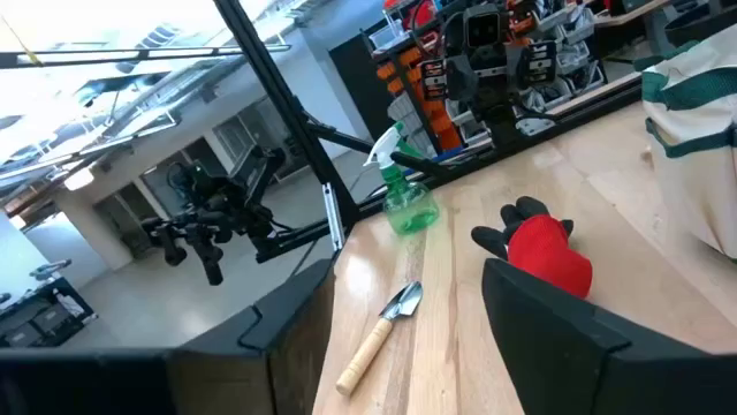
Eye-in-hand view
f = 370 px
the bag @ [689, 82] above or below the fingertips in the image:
above
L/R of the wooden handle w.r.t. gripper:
left
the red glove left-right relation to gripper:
right
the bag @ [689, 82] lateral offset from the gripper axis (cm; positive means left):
-20
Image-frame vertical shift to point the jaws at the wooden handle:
down
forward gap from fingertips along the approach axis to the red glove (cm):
18
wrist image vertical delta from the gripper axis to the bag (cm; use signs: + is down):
-5
